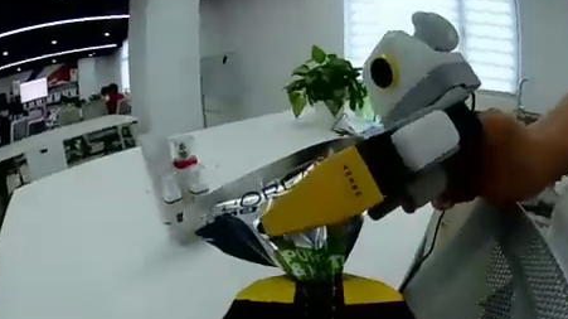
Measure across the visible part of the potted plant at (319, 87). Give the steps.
Actual size ≈ 39.3 cm
Edges: (292, 73), (360, 108)
Size in the image = √((360 − 292)² + (108 − 73)²) = 76 px
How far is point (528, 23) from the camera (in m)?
1.63
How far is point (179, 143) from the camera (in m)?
0.40
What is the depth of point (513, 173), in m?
0.14
